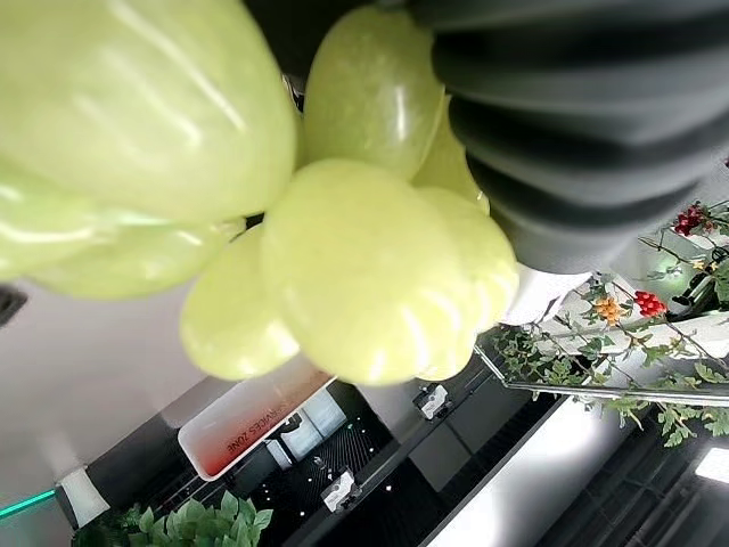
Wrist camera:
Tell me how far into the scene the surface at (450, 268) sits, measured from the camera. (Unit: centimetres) About 6.0 cm from the camera.
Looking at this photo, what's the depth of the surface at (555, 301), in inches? Its depth is about 6.0 in.
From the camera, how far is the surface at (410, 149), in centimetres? Its depth is about 7.4 cm.
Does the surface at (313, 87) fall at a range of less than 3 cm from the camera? no
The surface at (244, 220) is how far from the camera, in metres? It's about 0.072 m away.
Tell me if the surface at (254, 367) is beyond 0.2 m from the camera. no
